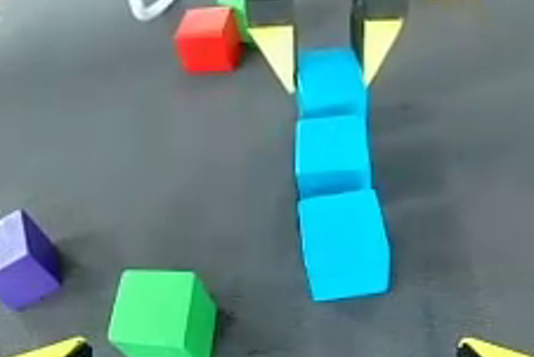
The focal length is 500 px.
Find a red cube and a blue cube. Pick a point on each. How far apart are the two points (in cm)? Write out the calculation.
Red cube: at (206, 41), depth ≈ 28.3 cm
Blue cube: at (348, 254), depth ≈ 17.2 cm
Offset across the image ≈ 12.6 cm
Depth offset = 28.3 - 17.2 = 11.1 cm
Total distance = √(offset across the image² + depth offset²) = √(12.6² + 11.1²) = 16.8 cm
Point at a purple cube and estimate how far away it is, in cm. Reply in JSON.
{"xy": [17, 254], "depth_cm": 19.1}
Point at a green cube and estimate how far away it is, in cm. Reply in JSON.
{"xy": [164, 320], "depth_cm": 16.4}
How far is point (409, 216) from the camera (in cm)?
21.2
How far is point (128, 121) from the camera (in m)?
0.283
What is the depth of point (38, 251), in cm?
20.6
